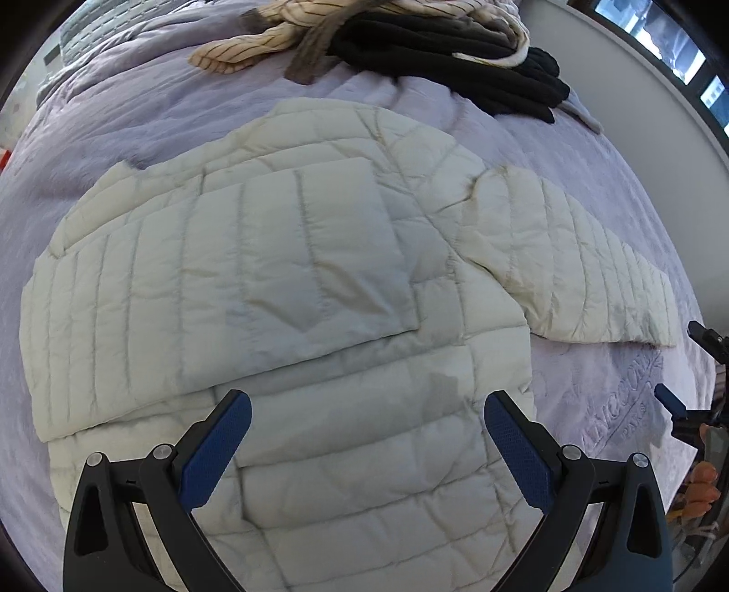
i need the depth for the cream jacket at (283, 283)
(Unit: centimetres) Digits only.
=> 15.2
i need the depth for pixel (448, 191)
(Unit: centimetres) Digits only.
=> 18.7
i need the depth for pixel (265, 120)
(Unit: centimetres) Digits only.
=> 18.8
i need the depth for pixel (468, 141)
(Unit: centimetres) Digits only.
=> 23.3
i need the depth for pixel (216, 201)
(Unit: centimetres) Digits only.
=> 16.4
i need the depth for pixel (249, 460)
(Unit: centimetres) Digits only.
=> 12.2
